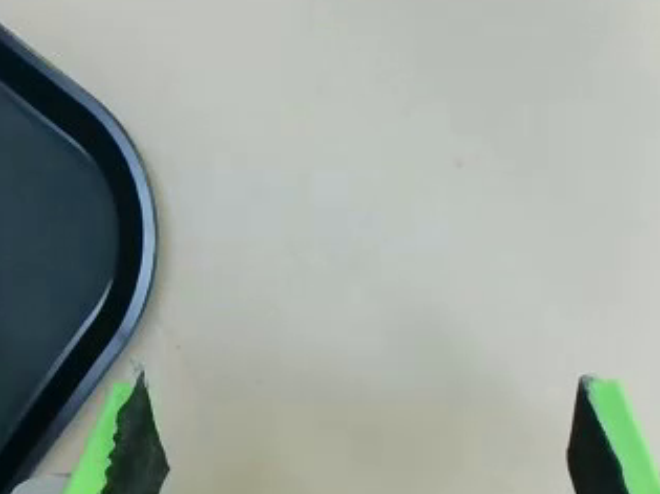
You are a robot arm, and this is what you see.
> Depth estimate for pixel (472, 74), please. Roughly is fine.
26 cm
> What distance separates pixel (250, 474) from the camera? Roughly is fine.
24 cm
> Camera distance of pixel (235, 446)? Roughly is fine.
25 cm
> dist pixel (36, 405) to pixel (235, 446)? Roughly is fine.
7 cm
